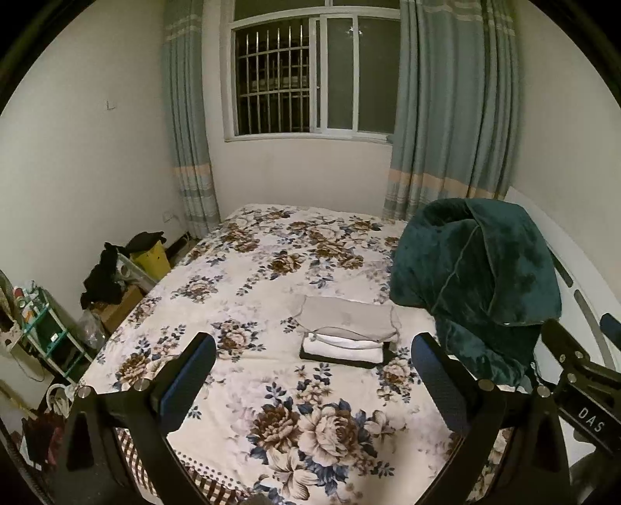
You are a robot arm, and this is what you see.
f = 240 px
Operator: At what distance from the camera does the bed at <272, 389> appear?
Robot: 0.682m
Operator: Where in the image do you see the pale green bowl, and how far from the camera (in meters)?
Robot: pale green bowl not found
